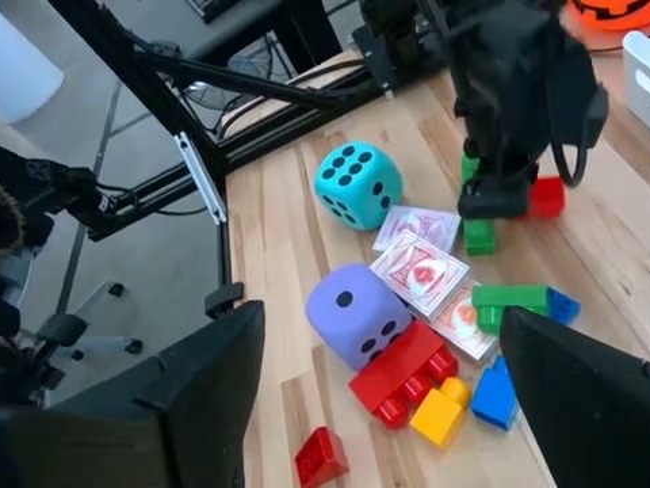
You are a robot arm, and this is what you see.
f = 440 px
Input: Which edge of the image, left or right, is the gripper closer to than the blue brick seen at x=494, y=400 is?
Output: left
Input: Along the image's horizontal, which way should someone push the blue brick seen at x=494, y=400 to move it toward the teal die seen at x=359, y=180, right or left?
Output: left
